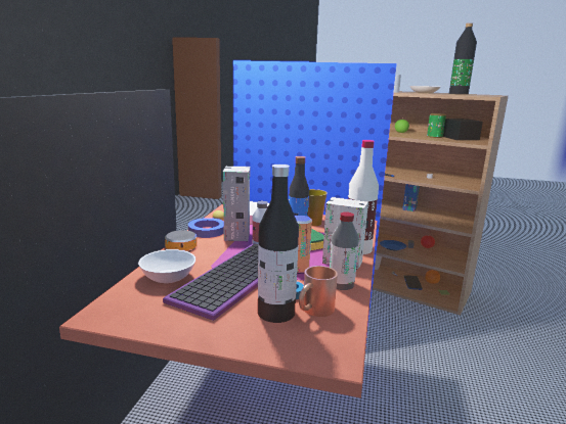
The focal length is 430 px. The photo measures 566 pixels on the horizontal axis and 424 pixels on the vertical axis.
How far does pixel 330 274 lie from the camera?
2.897 feet

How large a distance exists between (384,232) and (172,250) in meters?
1.754

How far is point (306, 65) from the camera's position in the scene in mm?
1516

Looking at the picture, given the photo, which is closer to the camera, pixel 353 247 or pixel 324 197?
pixel 353 247

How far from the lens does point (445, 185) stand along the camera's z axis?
2.034m

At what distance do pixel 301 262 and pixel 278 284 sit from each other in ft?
0.746

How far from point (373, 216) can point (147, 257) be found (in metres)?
0.582

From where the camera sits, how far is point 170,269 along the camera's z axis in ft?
3.354

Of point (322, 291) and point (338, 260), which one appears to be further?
point (338, 260)

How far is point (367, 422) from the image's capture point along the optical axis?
4.723 feet

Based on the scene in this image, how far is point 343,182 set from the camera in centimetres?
160.7

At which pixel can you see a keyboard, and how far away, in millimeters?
(219,286), 922 millimeters

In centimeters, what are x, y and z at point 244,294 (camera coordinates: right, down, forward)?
(-8.3, 17.7, 91.0)

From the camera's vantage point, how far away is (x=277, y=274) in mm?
794

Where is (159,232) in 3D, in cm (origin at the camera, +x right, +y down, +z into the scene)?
(-44.2, 7.3, 151.6)

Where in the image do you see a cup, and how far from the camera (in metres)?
(316,205), 1.339 metres

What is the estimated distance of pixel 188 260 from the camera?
1.019 m

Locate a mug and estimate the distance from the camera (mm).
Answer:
(318, 291), 836 mm

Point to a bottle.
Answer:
(345, 251)

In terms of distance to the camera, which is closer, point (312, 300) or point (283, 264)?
point (283, 264)

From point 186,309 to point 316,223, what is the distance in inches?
24.35
